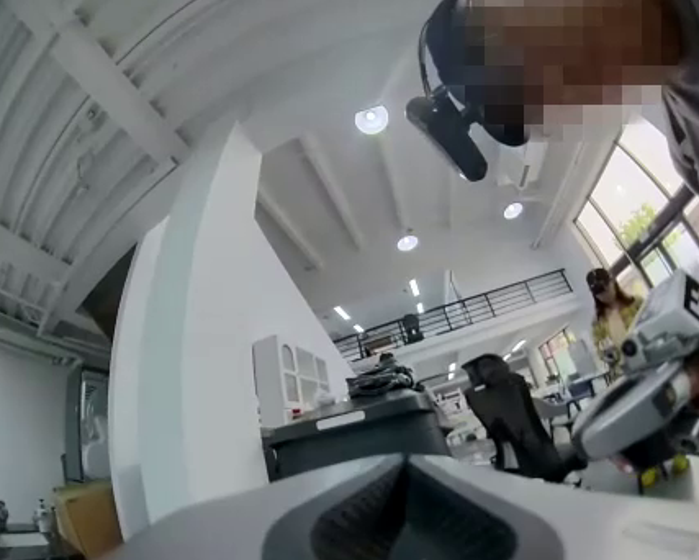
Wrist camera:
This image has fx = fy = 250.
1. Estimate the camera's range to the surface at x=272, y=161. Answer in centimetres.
549.1 centimetres from the camera.
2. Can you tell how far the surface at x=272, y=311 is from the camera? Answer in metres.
I'd say 2.699 metres.
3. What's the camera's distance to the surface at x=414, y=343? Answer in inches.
It's about 241.3 inches away.
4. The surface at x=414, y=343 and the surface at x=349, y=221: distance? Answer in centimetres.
It's about 373.2 centimetres.
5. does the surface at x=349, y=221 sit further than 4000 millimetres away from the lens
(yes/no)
yes
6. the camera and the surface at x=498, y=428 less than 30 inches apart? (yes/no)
no
